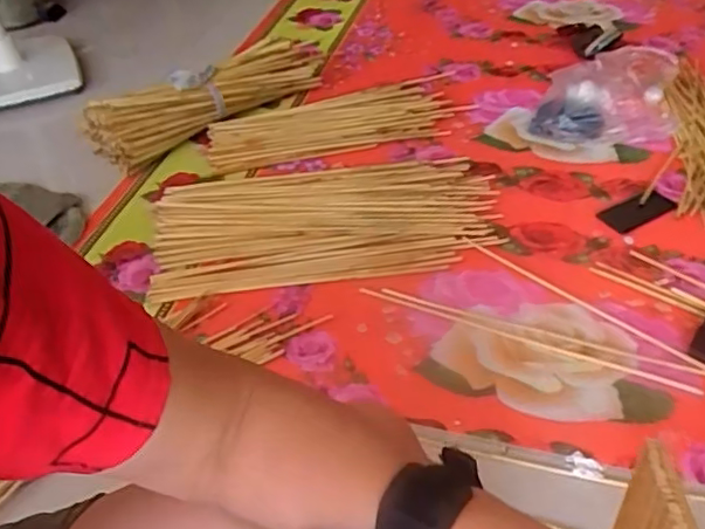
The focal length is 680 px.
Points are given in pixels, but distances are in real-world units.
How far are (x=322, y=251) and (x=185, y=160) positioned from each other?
1.377 ft

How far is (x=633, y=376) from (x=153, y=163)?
3.376 ft

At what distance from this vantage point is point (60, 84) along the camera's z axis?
1.71 m

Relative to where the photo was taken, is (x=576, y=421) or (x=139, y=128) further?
(x=139, y=128)

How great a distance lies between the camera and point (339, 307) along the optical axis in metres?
1.16

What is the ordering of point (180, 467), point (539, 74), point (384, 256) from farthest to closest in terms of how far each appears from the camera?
point (539, 74) > point (384, 256) > point (180, 467)

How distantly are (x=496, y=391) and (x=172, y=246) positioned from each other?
644 mm

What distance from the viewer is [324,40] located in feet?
6.03

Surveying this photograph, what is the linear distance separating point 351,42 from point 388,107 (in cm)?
37.2

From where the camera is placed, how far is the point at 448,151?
4.968 feet

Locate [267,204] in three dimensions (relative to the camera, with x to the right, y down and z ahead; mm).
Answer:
(-165, -116, 1319)

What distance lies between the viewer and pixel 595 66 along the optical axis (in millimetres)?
1612

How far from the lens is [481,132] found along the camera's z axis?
159.7cm

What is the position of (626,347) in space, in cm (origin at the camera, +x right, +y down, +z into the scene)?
(44.0, 13.3, 110.0)

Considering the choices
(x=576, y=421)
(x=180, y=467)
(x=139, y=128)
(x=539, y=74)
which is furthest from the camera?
(x=539, y=74)

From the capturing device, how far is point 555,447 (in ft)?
3.19

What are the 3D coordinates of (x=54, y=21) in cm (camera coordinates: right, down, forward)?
(-89.3, -72.7, 205.0)

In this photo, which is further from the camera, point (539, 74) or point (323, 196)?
point (539, 74)

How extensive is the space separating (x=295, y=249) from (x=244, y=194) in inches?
6.59

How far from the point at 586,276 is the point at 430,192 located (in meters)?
0.34

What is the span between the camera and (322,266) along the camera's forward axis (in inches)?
49.16

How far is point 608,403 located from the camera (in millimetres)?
1023

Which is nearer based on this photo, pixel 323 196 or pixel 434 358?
pixel 434 358
